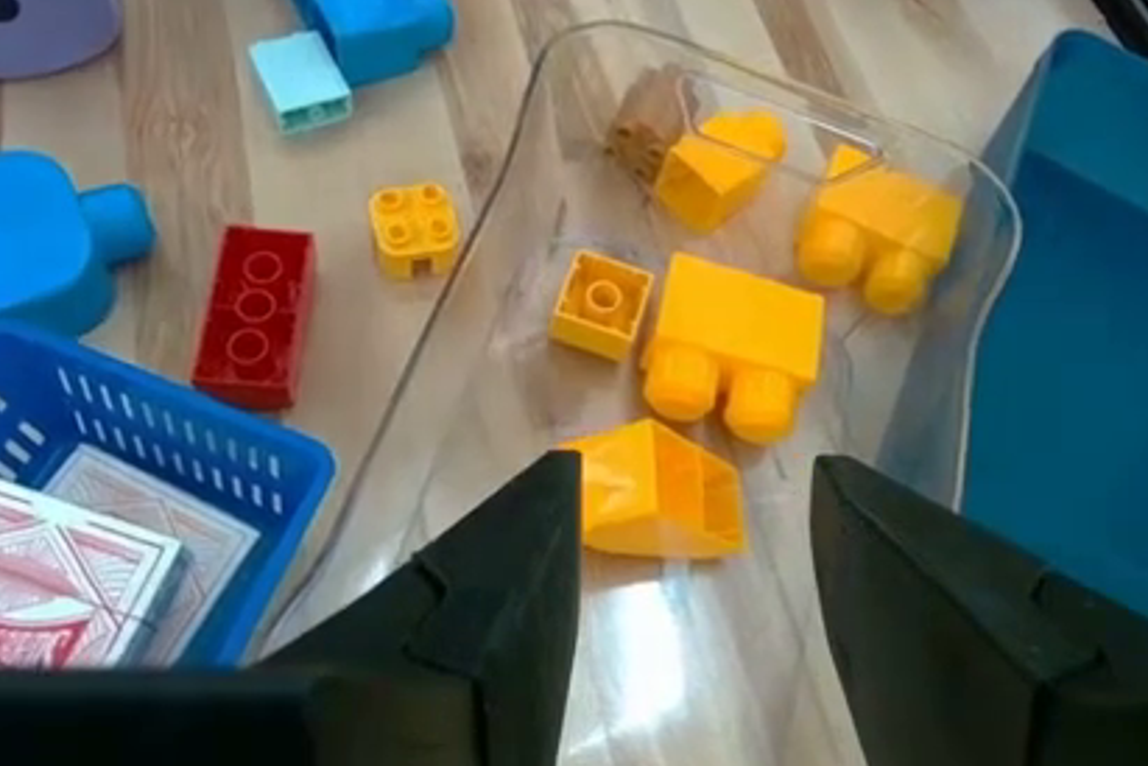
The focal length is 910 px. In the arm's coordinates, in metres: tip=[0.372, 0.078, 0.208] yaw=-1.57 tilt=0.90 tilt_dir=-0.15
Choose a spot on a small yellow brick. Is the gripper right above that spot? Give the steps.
Small yellow brick: at (414, 227)
Going straight down, the gripper lands at: (521, 729)
Error right in the picture ≈ -0.055 m
Error up in the picture ≈ 0.178 m
Picture right, in the arm's axes = (cos(yaw), sin(yaw)) = (cos(-1.57), sin(-1.57)) = (0.001, -1.000)
Picture up, in the arm's axes = (-sin(yaw), cos(yaw)) = (1.000, 0.001)
Move = error right × picture right + error up × picture up = -0.055 × (0.001, -1.000) + 0.178 × (1.000, 0.001) = (0.178, 0.055) m
Goal = tip + move = (0.372, 0.078) + (0.178, 0.055) = (0.550, 0.133) m
Length of the move = √(0.178² + 0.055²) = 0.186 m
Lined up (within 0.02 m)? 0.186 ≥ 0.02, so no
